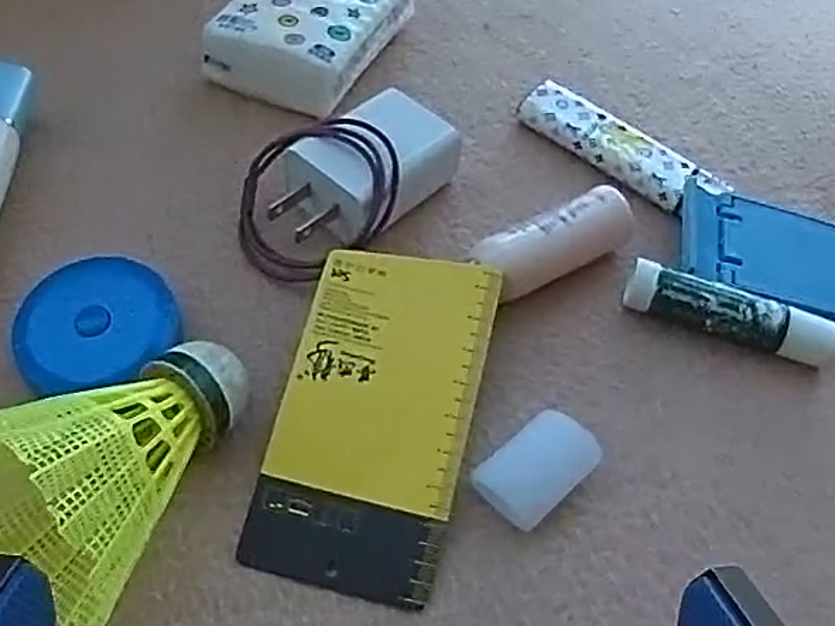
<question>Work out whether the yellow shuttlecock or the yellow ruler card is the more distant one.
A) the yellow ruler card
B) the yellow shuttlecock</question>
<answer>A) the yellow ruler card</answer>
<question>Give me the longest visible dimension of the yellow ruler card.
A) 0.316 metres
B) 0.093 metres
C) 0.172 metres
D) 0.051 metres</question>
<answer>B) 0.093 metres</answer>
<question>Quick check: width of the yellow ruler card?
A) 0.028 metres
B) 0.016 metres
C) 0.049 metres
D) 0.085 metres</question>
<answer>C) 0.049 metres</answer>
